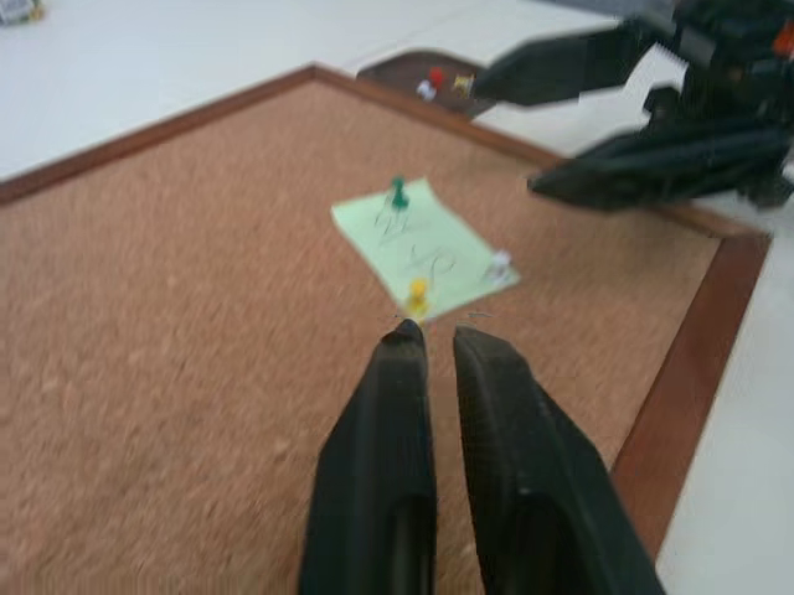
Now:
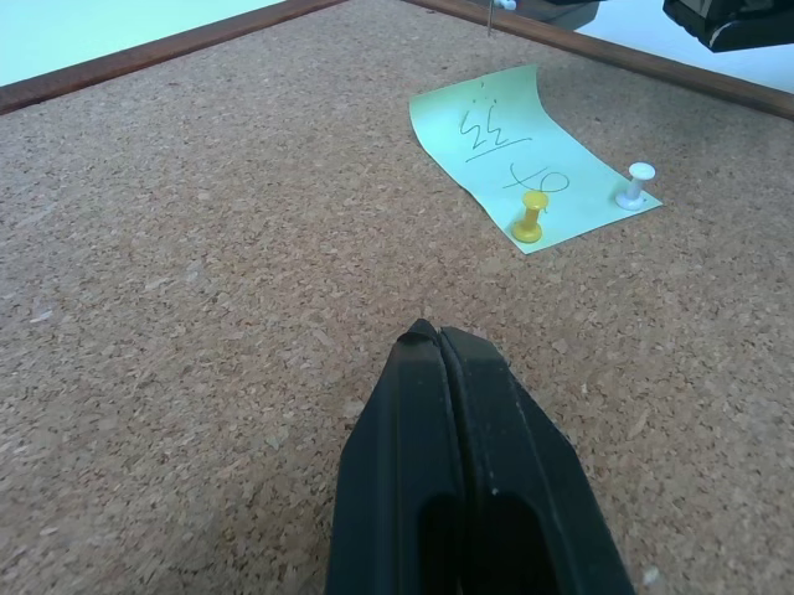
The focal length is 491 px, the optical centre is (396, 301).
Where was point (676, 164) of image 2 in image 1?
[539, 244]
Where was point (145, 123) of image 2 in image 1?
[122, 214]
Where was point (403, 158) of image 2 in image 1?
[330, 243]
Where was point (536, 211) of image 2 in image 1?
[421, 293]
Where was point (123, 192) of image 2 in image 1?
[107, 279]
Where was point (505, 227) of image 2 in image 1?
[402, 302]
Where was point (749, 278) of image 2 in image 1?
[573, 338]
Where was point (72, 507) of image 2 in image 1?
[85, 523]
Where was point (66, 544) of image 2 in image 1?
[82, 548]
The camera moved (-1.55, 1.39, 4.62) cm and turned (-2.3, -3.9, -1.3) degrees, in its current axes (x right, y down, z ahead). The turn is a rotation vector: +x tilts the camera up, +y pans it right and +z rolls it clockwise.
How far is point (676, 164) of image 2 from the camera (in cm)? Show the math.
Same point in image 1: (539, 244)
Lens distortion: small
Without the rotation = (539, 244) rotated by (2.3, 3.9, 1.3) degrees = (578, 226)
Parallax in x = 578 - 676 = -98 px
Pixels from centre = 578 - 396 = 182 px
Depth = (focal length * move right - pixels from centre * move ahead) / parallax = (491 * (-1.55) - 182 * 4.62) / (-98) = (-761.05 - 840.84) / (-98) = -1601.89 / (-98) = 16.3 cm
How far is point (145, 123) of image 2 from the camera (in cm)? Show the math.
Same point in image 1: (122, 214)
Lens distortion: small
Without the rotation = (122, 214) rotated by (2.3, 3.9, 1.3) degrees = (164, 191)
Parallax in y = 191 - 123 = 68 px
Pixels from centre = 191 - 301 = -110 px
Depth = (focal length * move down - pixels from centre * move ahead) / parallax = (491 * 1.39 - (-110) * 4.62) / 68 = (682.49 - (-508.2)) / 68 = 1190.69 / 68 = 17.5 cm
